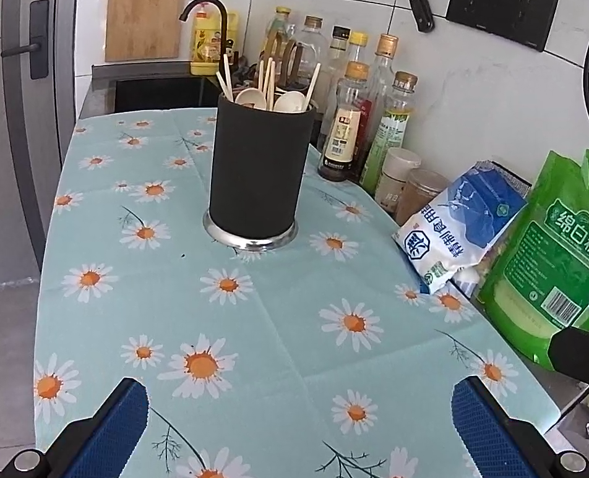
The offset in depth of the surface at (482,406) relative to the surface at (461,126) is -411 millimeters.
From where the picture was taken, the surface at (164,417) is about 256 millimeters away.
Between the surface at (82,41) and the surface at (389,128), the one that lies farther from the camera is the surface at (82,41).
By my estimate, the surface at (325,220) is 528 millimeters from the camera.
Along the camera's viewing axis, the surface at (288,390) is 297 millimeters out.
